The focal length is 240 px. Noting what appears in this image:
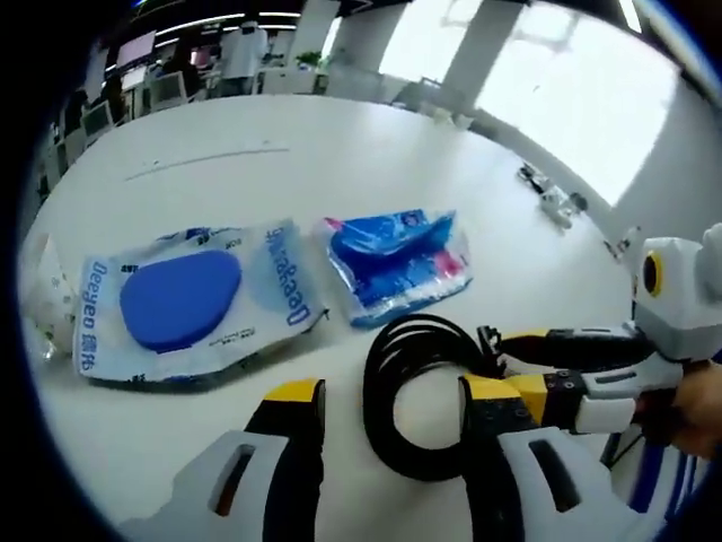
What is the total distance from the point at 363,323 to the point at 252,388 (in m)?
0.087

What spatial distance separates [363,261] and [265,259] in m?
0.074

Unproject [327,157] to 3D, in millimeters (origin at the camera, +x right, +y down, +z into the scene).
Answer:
(-85, -183, 321)

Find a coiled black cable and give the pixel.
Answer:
[420, 390]

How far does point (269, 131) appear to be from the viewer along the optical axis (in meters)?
0.344

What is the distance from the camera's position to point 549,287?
0.288m

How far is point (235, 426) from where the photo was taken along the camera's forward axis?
0.314ft

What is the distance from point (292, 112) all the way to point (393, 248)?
0.530 metres

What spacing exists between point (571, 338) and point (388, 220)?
204 millimetres

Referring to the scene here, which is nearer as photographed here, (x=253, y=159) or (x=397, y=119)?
(x=253, y=159)

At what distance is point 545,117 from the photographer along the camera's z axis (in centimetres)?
138.9

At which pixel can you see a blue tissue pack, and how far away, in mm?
(395, 258), 193 mm

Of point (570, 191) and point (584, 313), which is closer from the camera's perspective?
point (584, 313)

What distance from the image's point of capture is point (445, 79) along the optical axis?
2013 mm

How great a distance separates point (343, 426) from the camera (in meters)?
0.118

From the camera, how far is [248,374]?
0.118m

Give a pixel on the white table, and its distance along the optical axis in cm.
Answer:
(339, 147), 35.7 cm

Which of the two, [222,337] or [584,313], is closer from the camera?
[222,337]

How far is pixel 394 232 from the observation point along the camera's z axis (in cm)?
23.4

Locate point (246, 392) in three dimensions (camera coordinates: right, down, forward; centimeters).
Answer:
(-8.0, 6.6, 11.1)

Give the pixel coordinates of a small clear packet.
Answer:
[45,296]
